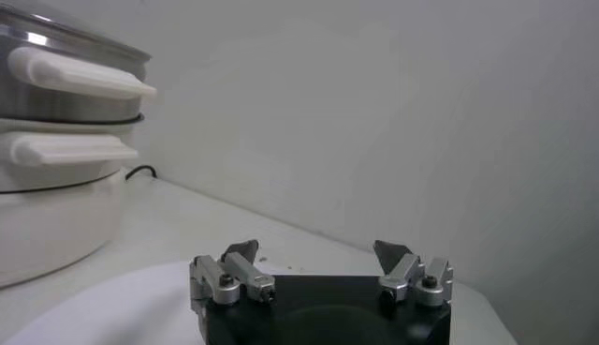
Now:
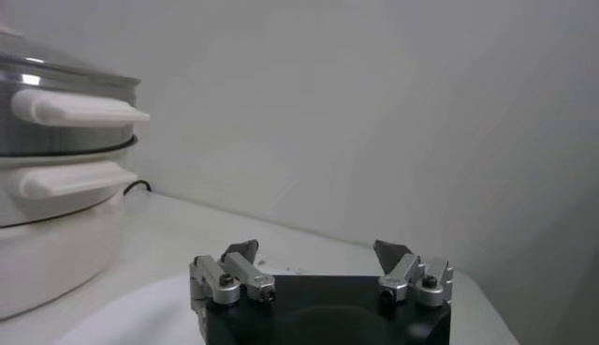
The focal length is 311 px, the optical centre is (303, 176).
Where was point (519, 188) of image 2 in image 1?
[541, 201]
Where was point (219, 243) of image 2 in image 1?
[221, 236]
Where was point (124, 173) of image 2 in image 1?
[125, 149]
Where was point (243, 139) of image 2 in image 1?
[254, 130]
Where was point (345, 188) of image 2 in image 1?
[355, 188]
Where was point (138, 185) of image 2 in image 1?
[142, 170]
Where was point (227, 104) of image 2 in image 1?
[240, 93]
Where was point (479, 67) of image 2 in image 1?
[506, 69]
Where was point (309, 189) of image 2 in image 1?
[317, 187]
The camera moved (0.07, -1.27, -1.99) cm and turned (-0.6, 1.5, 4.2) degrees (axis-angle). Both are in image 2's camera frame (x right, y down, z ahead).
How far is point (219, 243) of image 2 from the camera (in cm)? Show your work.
Same point in image 1: (221, 236)
Lens distortion: small
Corrected for the turn = (221, 236) rotated by (0.6, -1.5, -4.2) degrees = (217, 239)
Disparity in y = 239 - 243 = -4 px, too small to triangulate
Depth ~ 46.9 cm
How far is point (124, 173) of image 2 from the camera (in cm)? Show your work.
Same point in image 1: (125, 149)
Lens distortion: small
Corrected for the turn = (125, 149) rotated by (0.6, -1.5, -4.2) degrees = (112, 159)
Disparity in y = 159 - 173 = -14 px
Pixels from centre = 159 - 176 = -17 px
Depth = (focal length * move down - pixels from centre * move ahead) / disparity = (311 * (-1.27) - (-17) * (-1.99)) / (-14) = (-394.97 - 33.83) / (-14) = -428.8 / (-14) = 30.6 cm
